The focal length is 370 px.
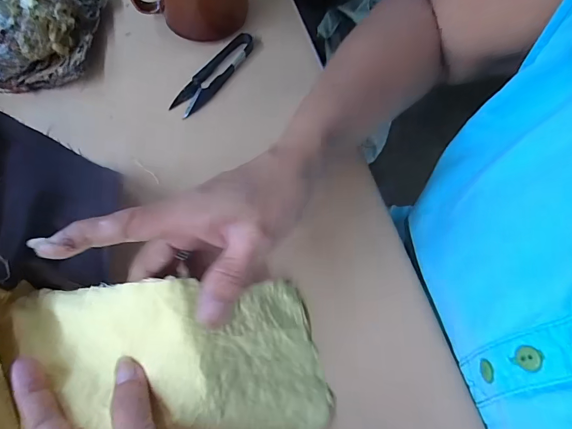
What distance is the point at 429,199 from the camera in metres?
0.30

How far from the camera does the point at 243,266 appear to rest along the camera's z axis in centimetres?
17.8

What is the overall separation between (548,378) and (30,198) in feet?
1.01

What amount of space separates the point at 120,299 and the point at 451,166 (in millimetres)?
246

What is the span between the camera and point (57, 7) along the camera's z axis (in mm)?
270

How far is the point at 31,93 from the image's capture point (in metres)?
0.28

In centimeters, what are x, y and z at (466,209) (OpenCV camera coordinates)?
(11.3, -0.3, 25.7)

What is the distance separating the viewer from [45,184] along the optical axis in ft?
0.78

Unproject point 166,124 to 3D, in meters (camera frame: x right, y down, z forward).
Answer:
(-0.099, -0.073, 0.287)

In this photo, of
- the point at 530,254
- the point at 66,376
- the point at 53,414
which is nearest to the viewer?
the point at 53,414

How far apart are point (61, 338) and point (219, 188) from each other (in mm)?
131

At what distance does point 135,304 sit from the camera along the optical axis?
18.9 cm

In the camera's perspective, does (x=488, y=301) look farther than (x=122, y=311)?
Yes

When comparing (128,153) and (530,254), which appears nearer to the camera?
(530,254)

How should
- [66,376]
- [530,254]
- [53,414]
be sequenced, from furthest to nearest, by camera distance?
[530,254], [66,376], [53,414]

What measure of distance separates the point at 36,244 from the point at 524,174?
0.26 m

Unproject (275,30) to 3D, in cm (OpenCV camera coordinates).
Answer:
(-1.2, -17.0, 33.9)

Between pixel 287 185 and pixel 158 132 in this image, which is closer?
pixel 287 185

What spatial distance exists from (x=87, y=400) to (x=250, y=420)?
0.281 ft

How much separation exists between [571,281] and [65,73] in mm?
354

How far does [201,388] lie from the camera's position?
7.14 inches

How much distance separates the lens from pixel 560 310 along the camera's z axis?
0.20 meters

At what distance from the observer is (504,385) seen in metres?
0.21
